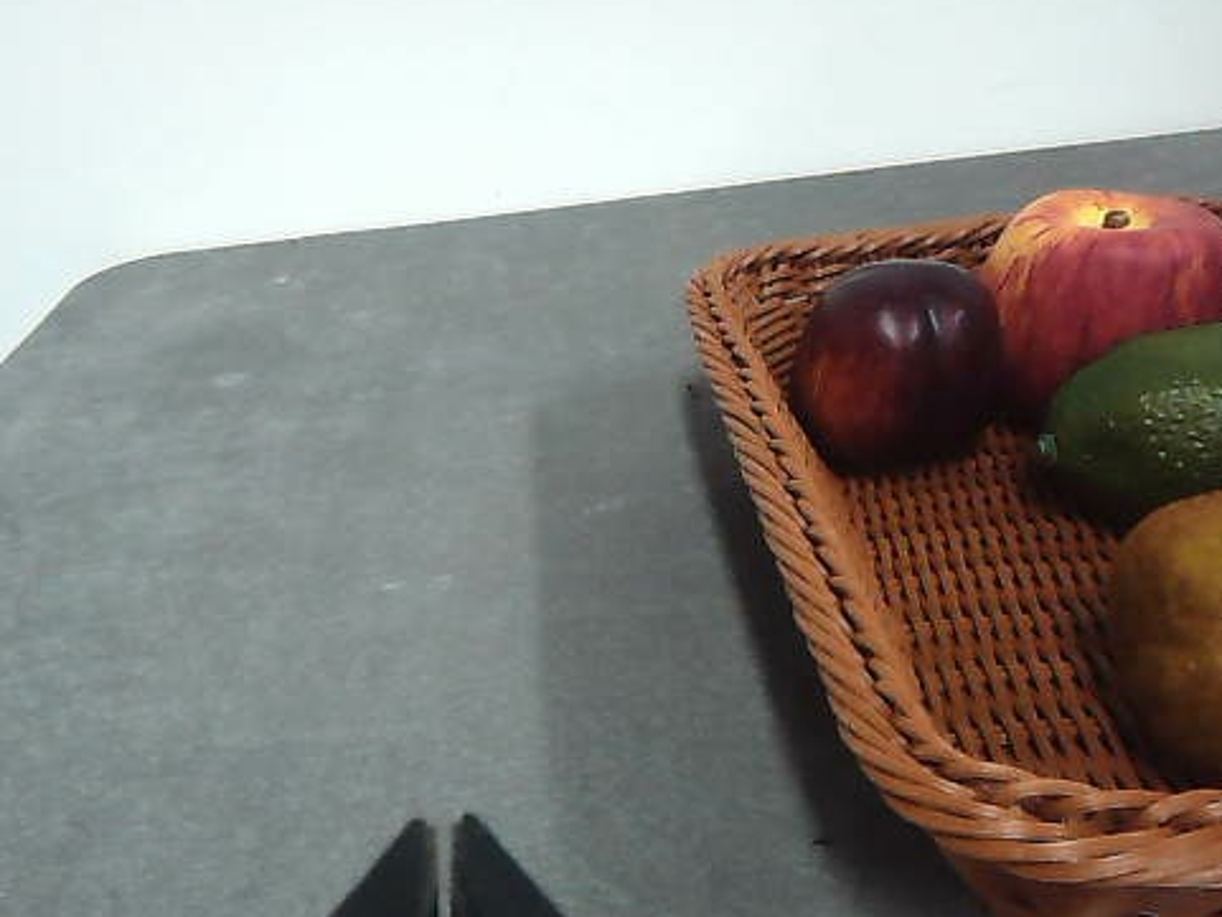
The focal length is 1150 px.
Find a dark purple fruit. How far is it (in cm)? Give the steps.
Location: (898, 351)
Edges: (880, 263), (909, 467)
Apparent size = sqrt((909 - 880)^2 + (467 - 263)^2) = 206 px
True size: about 6.3 cm
Distance = focal length * true size / apparent size = 1150 * 6.3 / 206 = 35.2 cm
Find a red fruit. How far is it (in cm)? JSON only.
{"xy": [1106, 270], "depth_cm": 33.6}
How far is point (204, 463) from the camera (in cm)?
46.8
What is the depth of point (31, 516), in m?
0.45
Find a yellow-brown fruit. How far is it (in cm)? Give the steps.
Location: (1177, 631)
Edges: (1172, 504), (1172, 768)
Apparent size = 768 - 504 = 264 px
True size: about 5.7 cm
Distance = focal length * true size / apparent size = 1150 * 5.7 / 264 = 24.8 cm
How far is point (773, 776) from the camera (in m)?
0.28
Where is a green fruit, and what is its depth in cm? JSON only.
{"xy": [1157, 420], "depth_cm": 30.4}
